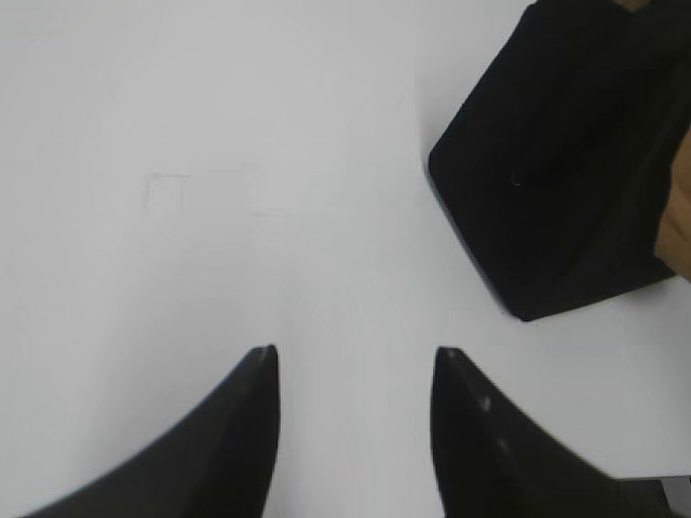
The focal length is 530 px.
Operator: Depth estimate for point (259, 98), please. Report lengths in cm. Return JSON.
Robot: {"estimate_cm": 47.3}
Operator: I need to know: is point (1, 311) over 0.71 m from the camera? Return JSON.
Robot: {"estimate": false}
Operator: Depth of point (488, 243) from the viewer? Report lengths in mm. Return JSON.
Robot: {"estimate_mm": 381}
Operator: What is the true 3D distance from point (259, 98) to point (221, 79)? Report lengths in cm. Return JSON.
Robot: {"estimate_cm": 4.1}
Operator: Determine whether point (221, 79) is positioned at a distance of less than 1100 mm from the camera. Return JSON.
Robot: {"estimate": true}
